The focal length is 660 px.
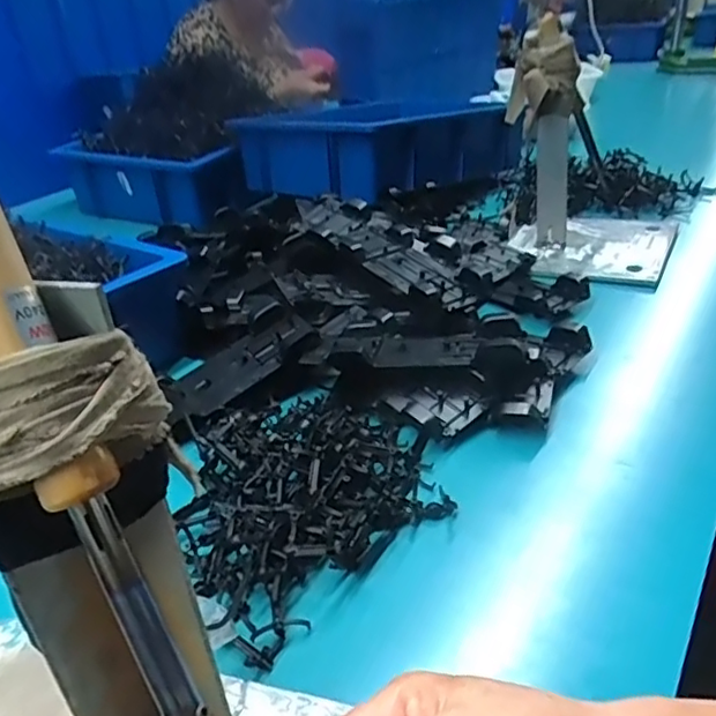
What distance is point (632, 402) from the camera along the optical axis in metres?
0.560

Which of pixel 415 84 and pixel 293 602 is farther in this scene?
pixel 415 84

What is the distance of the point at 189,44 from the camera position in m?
1.566

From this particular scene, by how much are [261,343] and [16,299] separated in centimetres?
42.4

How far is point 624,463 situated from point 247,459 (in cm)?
27.9

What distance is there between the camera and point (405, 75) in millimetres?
1338

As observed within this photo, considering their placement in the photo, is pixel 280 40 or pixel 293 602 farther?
pixel 280 40

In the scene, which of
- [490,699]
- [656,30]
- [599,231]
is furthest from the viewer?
[656,30]

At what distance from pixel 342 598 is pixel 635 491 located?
21.8 cm

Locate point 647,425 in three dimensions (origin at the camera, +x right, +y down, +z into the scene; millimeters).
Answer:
(233, 54, 529)

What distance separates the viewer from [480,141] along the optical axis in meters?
1.002

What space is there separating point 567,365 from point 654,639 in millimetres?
282

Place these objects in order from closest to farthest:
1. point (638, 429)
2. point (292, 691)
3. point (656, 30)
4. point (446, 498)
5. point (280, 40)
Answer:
point (292, 691) → point (446, 498) → point (638, 429) → point (280, 40) → point (656, 30)

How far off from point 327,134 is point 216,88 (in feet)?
0.959

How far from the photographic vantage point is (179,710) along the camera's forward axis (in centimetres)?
20.4

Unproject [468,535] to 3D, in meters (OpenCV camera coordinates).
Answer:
(0.075, 0.121, 0.449)

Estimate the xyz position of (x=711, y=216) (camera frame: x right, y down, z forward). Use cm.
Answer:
(50.8, -20.3, 94.3)

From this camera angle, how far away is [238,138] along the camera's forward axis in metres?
1.026

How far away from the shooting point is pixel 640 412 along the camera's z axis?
0.545 metres

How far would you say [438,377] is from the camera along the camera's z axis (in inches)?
21.72

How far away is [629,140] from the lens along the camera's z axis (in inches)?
67.80

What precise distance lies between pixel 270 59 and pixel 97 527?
1.673 m

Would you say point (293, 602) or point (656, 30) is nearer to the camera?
point (293, 602)
